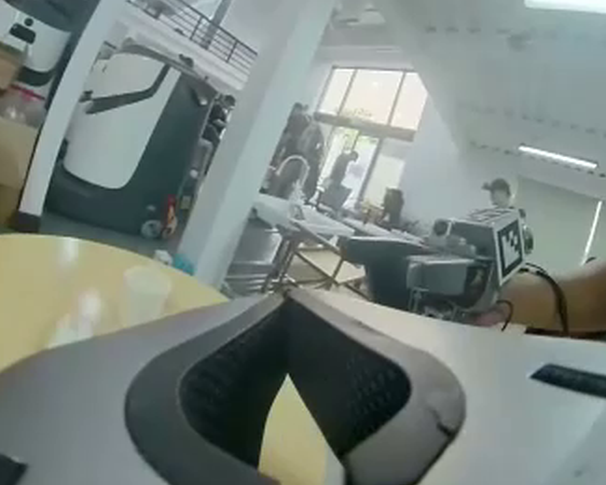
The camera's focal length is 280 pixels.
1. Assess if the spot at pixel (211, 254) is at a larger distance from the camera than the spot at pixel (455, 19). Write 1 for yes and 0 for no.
0
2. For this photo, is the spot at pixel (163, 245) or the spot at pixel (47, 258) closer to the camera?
the spot at pixel (47, 258)
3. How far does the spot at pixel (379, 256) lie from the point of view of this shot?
0.3 m
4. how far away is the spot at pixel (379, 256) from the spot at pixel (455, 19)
2.8 m
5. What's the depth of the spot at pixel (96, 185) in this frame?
1.3 m
